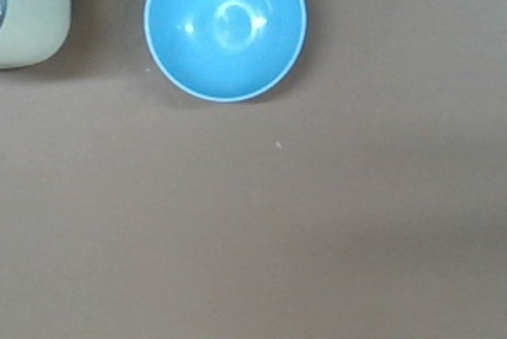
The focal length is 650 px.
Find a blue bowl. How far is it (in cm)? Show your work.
Pixel: (224, 7)
Opposite edges: (145, 19), (306, 19)
Size in pixels = 306 − 145 = 161 px
True size ≈ 13.7 cm
Depth = focal length × true size / size in pixels = 650 × 13.7 / 161 = 55.3 cm
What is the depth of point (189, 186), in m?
0.623
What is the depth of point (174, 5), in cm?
57.5
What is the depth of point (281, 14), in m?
0.570
